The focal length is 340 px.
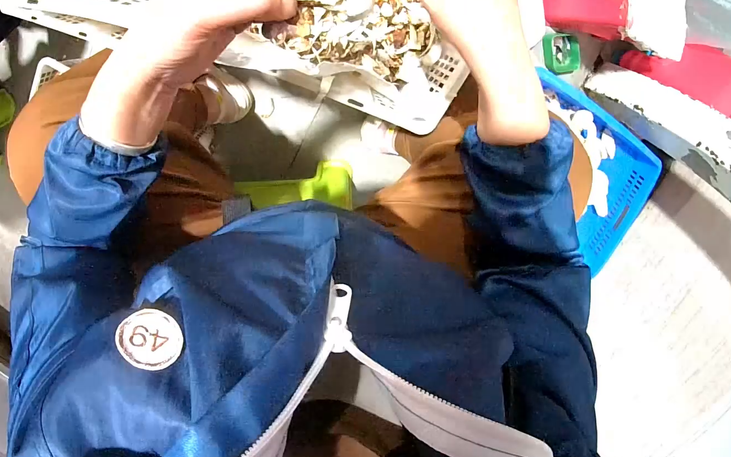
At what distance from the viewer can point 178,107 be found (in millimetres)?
407

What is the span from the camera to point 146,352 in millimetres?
114

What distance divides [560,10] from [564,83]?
1.005 ft

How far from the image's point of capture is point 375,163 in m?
0.825

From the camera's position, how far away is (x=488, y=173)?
0.829ft

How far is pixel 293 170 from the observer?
0.812m

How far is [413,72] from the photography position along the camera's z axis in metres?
0.474

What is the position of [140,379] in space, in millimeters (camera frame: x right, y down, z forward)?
(-91, 63, 106)

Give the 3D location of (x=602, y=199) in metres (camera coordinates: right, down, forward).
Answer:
(0.630, -0.073, 0.737)

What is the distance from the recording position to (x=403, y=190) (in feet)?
1.439

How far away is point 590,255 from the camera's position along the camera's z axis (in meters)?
0.857

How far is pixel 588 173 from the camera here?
339mm

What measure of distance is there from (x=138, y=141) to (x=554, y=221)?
33.1 centimetres

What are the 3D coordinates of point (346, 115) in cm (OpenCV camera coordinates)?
(-4.1, -25.9, 74.8)
